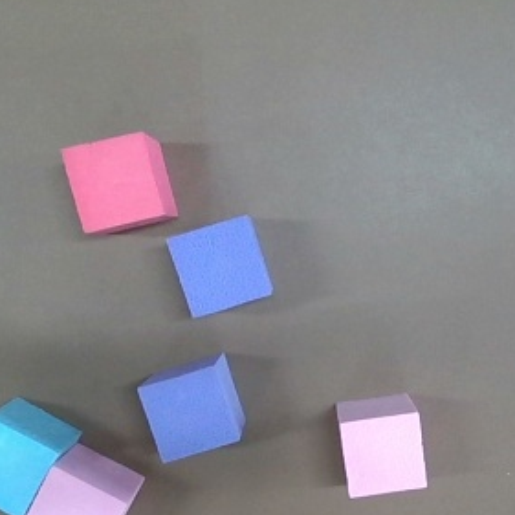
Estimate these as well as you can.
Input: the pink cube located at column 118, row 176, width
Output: 66 mm.
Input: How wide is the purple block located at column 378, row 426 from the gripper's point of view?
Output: 59 mm.
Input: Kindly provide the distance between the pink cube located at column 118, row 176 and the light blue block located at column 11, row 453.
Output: 219 mm.
